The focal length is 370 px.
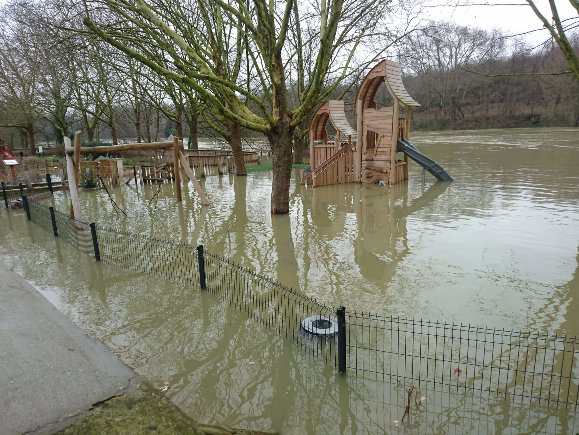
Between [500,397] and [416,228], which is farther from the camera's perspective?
[416,228]

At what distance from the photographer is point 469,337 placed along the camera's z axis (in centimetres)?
485

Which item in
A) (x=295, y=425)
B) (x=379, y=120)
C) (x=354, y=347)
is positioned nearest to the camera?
(x=295, y=425)

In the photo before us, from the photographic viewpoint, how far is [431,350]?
4586mm

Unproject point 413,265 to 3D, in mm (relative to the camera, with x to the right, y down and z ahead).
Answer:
(2473, 950, 7320)

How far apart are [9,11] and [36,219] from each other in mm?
7196

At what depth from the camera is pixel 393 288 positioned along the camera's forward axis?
6.30 metres

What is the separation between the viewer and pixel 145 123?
35500 mm

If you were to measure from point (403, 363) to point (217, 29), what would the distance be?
16754 mm

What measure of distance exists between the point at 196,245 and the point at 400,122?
12621 millimetres

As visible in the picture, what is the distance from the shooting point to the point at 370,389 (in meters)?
3.95

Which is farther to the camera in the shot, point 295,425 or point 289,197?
point 289,197

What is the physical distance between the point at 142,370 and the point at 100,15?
1402 cm

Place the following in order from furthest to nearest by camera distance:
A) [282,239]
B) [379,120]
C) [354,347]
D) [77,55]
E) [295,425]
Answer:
[379,120], [77,55], [282,239], [354,347], [295,425]

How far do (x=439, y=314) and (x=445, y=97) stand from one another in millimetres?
71691

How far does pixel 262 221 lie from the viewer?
1154cm

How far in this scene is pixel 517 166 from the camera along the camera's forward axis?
22391 mm

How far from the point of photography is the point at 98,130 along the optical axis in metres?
40.1

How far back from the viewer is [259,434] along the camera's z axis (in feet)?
10.8

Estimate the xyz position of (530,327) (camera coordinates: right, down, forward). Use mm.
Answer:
(3256, 1488, 4973)

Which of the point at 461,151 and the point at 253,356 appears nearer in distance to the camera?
the point at 253,356

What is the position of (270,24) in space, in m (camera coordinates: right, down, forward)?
(-0.50, -5.07, 9.67)

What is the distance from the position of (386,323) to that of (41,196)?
1812 centimetres
